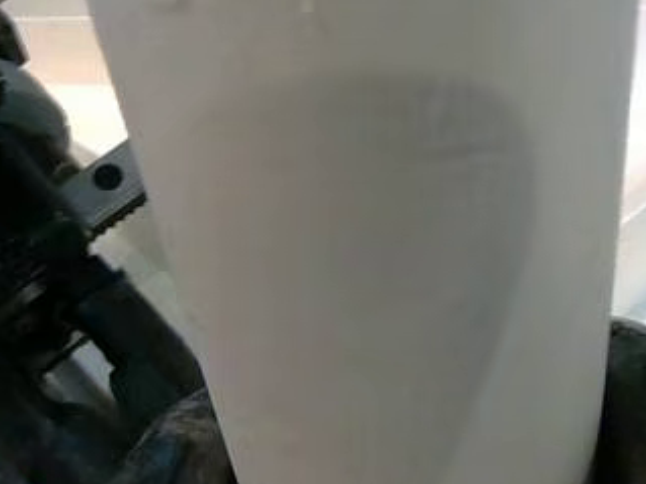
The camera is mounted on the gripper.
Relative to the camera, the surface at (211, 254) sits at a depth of 60 millimetres.
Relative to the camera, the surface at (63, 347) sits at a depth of 153 millimetres.
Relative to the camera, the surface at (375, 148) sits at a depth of 56 millimetres.
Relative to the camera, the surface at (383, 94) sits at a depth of 55 millimetres.
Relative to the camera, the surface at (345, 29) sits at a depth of 54 millimetres.
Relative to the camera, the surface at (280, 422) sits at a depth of 64 millimetres.
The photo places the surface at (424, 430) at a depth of 60 millimetres.
